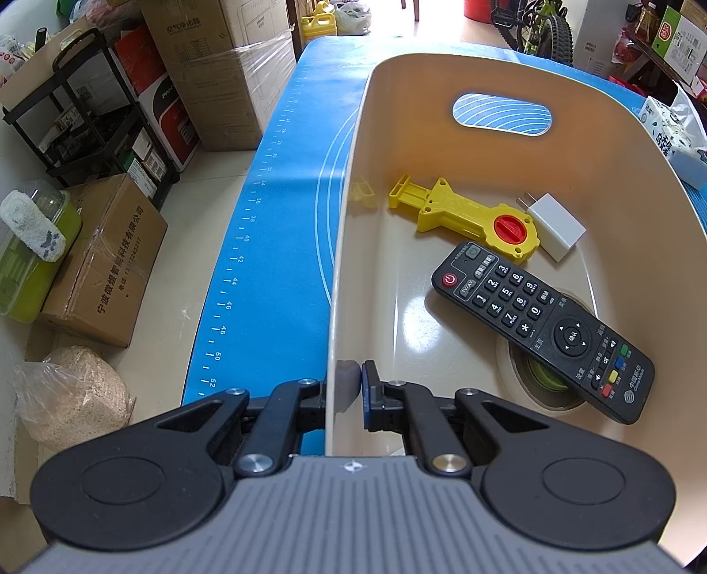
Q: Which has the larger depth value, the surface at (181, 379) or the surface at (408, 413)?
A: surface at (181, 379)
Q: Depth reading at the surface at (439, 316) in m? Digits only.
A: 0.220
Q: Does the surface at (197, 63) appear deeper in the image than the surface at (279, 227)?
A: yes
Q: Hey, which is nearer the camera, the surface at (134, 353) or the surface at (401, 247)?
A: surface at (401, 247)
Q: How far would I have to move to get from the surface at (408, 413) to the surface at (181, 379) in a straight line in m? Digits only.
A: 0.737
